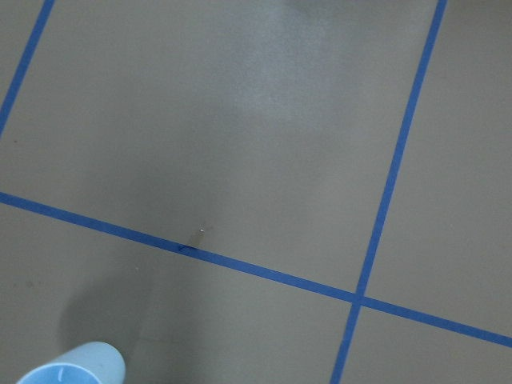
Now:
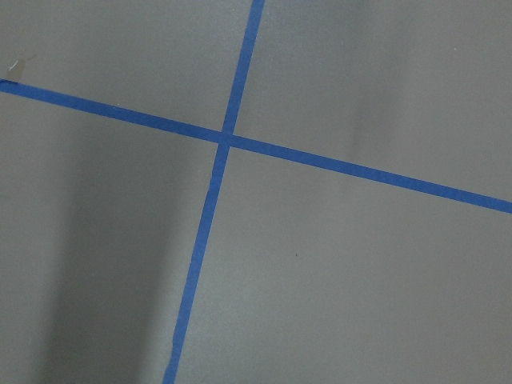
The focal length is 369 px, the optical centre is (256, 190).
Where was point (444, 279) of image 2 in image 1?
out of view
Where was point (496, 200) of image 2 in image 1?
out of view
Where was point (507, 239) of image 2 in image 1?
out of view
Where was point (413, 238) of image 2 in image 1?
[462, 353]
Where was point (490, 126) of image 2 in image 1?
out of view
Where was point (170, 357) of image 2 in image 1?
out of view
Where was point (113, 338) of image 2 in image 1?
out of view
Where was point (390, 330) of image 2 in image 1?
out of view
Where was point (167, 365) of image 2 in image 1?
out of view
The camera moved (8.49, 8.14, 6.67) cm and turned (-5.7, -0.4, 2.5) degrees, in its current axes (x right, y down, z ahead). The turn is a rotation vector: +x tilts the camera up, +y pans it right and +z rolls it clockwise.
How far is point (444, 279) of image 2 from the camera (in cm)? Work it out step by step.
In image 1: out of view, so can't triangulate
Depth by eye: about 34.2 cm
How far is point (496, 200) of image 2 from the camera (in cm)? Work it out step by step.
In image 1: out of view, so can't triangulate
Depth by eye: about 34.2 cm
